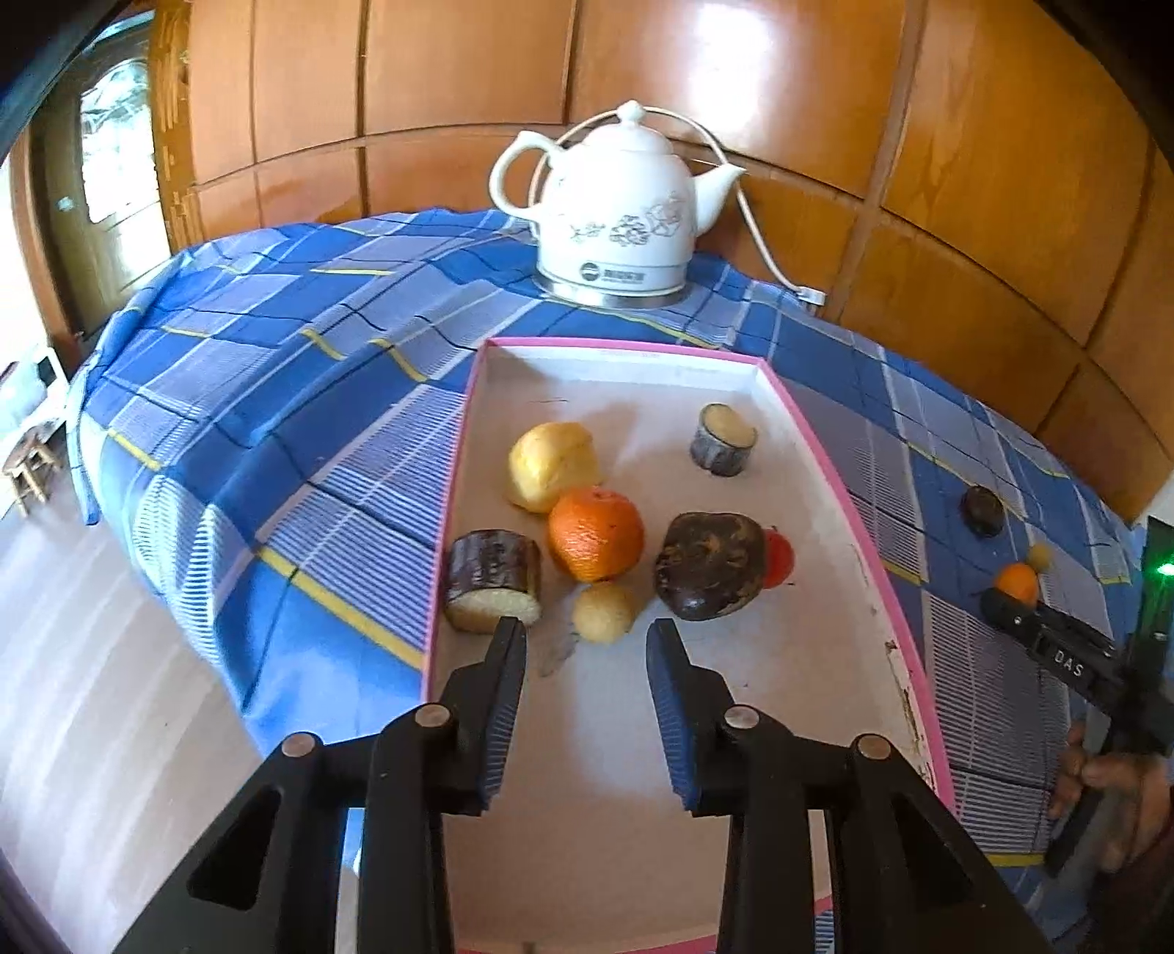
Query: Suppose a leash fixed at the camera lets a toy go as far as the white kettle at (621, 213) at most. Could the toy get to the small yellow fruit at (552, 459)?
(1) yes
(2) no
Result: (1)
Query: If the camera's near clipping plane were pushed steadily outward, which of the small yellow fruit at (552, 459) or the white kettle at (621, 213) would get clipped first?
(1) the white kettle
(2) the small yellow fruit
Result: (2)
